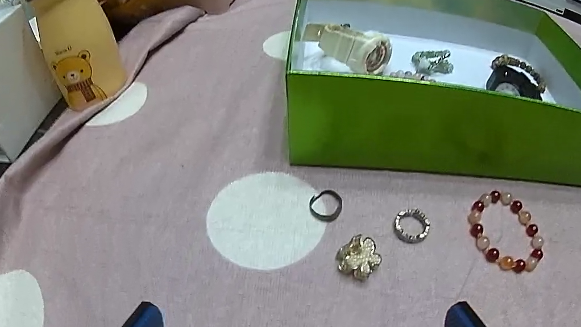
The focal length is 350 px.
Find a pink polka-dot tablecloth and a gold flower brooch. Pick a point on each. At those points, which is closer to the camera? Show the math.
Pink polka-dot tablecloth: at (200, 162), depth: about 23.4 cm
Gold flower brooch: at (358, 258), depth: about 18.0 cm
Depths: 18.0 < 23.4
Answer: gold flower brooch
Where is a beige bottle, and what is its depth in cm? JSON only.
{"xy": [75, 37], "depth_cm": 22.5}
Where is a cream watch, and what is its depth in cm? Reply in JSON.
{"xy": [357, 47], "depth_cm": 25.9}
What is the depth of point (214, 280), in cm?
18.5
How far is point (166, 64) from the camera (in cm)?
31.2
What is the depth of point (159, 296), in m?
0.18
